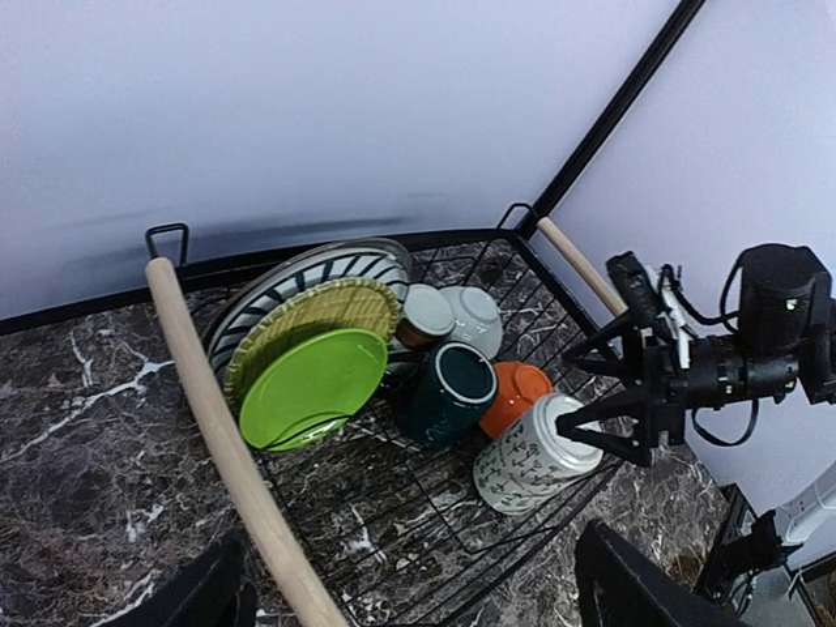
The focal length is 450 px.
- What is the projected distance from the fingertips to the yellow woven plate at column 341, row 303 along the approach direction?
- 0.285 metres
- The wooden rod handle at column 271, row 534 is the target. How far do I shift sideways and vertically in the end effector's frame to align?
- 0.064 metres left; 0.076 metres down
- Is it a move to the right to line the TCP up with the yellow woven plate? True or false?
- false
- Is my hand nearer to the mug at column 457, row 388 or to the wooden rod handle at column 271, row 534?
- the wooden rod handle
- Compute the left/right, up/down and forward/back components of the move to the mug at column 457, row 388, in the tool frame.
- 0.043 metres right; 0.145 metres down; 0.289 metres forward
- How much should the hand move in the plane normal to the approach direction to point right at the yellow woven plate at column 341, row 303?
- 0.059 metres left; 0.057 metres down
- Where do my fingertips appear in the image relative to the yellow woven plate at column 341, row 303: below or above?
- below
